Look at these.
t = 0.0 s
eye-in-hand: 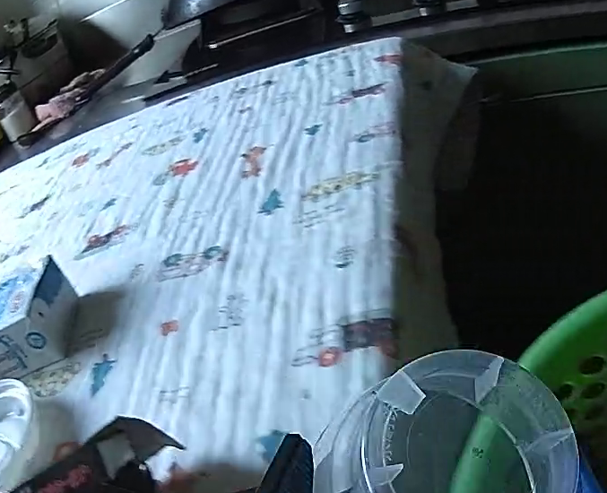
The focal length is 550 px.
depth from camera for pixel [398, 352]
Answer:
246 mm.
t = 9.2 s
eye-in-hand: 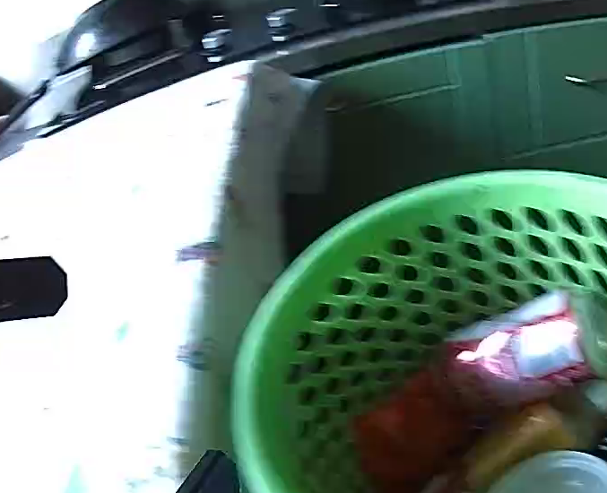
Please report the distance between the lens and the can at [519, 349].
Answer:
313 mm.
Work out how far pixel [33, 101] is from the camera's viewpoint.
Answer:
973 mm.
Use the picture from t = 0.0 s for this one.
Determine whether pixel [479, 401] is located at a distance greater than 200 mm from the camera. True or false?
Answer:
False.
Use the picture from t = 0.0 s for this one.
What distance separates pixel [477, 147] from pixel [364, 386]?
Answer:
530 mm.
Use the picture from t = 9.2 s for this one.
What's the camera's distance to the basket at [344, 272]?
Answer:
333 mm.
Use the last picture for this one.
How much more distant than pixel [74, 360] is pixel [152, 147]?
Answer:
239 mm.
